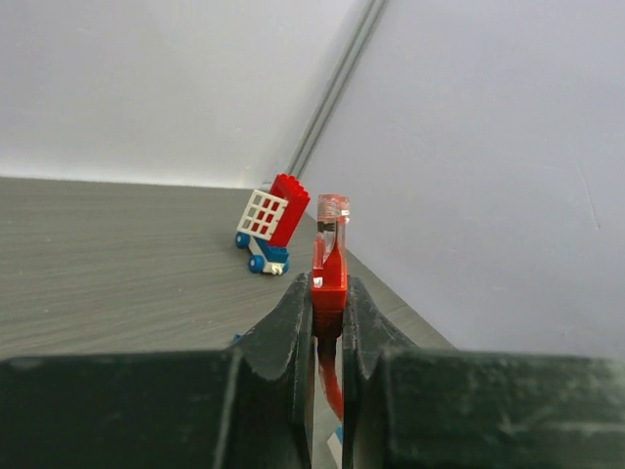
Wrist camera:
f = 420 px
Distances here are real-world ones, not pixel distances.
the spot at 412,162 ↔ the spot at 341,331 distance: 790 mm
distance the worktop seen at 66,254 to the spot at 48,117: 224 mm
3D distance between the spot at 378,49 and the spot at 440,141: 250 mm
